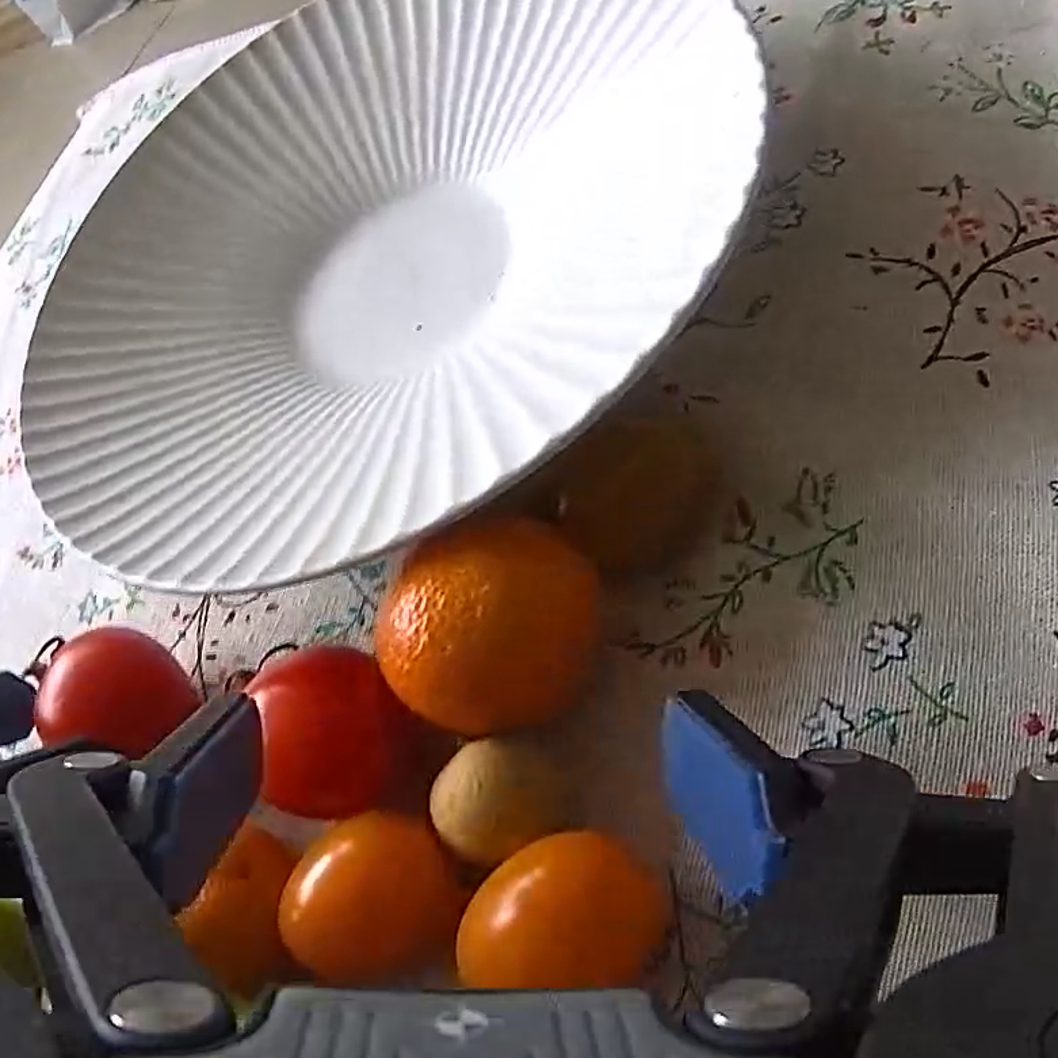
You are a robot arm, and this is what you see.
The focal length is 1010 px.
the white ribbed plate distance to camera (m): 0.270
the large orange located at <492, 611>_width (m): 0.039
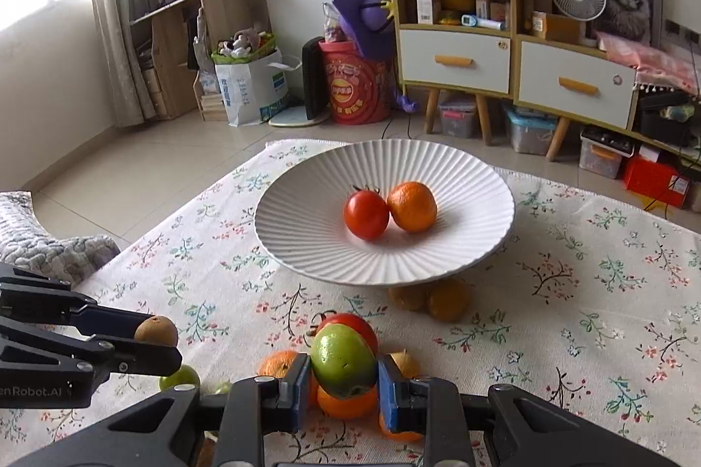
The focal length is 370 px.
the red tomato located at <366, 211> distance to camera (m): 0.282
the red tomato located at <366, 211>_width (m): 0.037
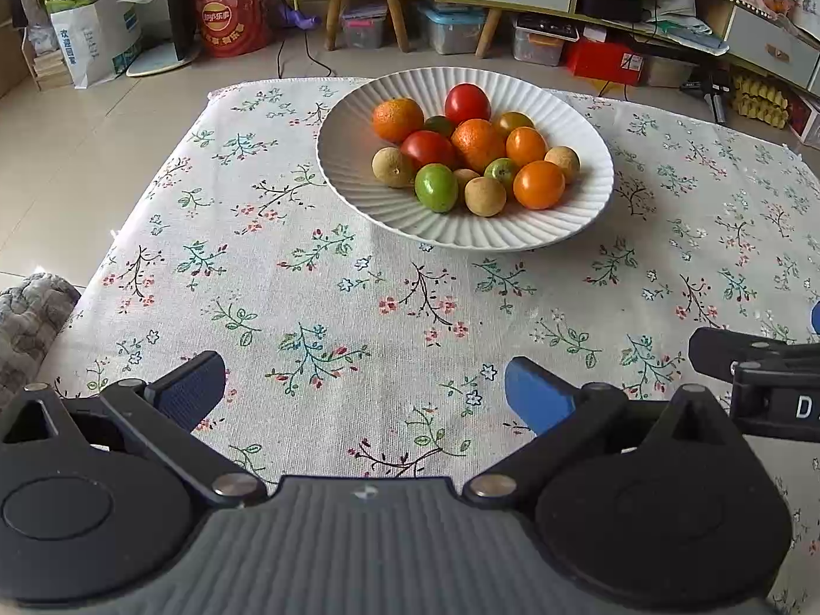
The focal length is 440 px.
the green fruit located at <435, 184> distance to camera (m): 0.263
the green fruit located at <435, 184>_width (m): 0.027
